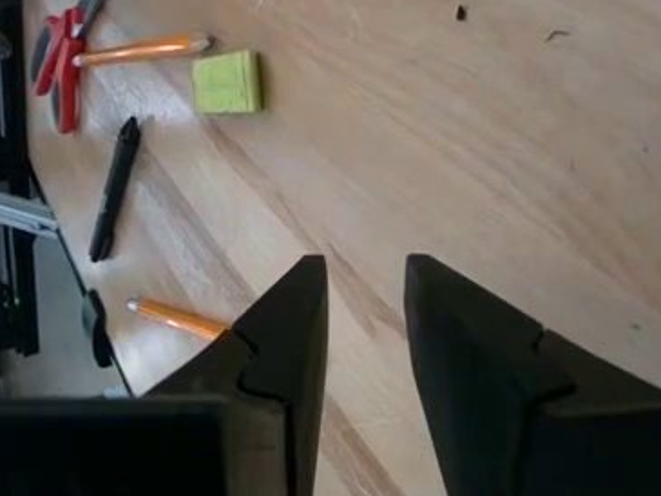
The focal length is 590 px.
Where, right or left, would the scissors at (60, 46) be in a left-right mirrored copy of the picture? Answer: right
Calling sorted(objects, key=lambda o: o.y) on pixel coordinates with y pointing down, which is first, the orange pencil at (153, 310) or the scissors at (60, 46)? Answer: the scissors
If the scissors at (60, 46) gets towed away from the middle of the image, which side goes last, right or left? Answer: right
